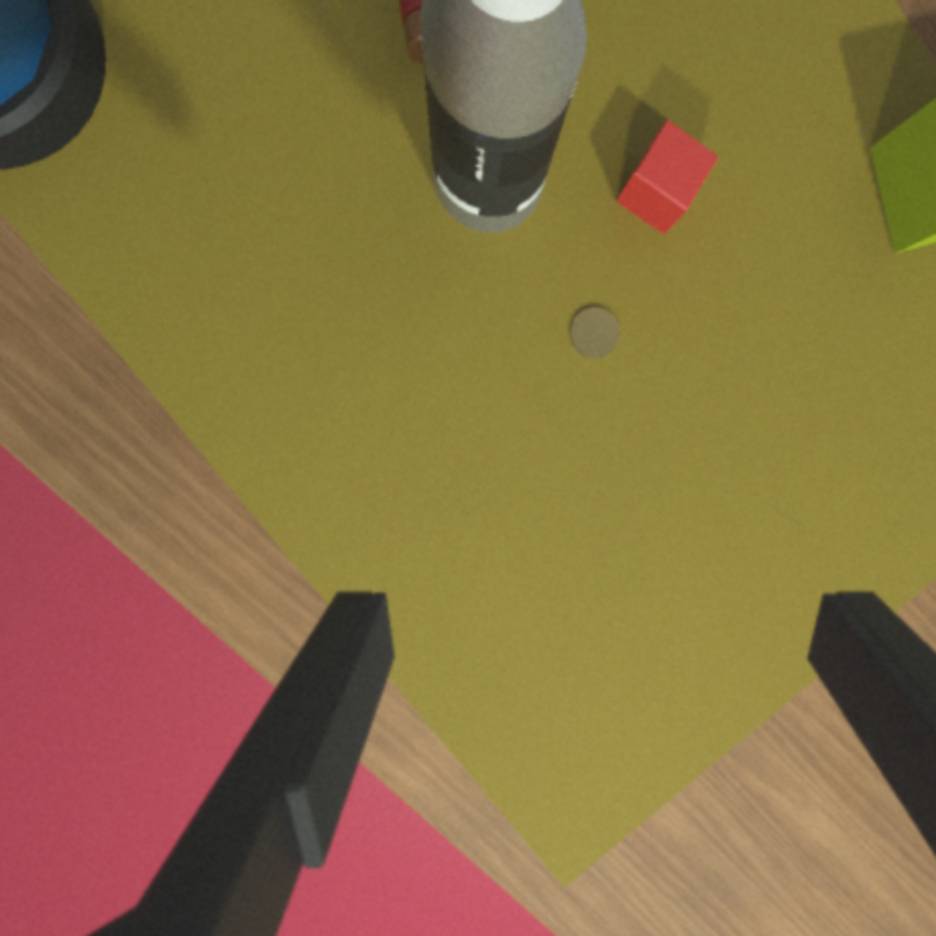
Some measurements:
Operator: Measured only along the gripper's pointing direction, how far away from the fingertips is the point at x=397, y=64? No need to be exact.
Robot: 20cm.
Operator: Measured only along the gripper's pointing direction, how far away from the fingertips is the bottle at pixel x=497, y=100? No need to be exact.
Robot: 11cm.
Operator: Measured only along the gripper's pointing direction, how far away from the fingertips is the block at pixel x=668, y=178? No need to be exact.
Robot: 17cm.
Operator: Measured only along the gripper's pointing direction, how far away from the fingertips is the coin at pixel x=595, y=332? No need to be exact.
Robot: 17cm.
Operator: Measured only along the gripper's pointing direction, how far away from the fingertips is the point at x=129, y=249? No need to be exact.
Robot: 16cm.
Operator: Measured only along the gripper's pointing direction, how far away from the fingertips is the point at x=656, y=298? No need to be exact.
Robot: 18cm.
